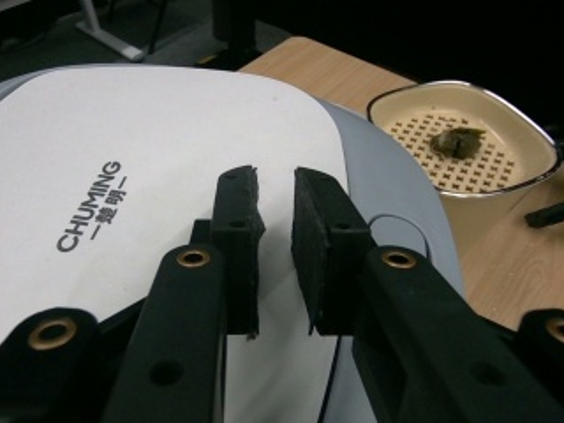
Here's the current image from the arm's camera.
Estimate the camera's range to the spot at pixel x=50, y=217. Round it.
~12 cm.
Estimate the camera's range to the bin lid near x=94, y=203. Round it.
~12 cm.
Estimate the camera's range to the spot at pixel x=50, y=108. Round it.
~15 cm.
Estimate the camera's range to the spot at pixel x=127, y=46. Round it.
~186 cm.
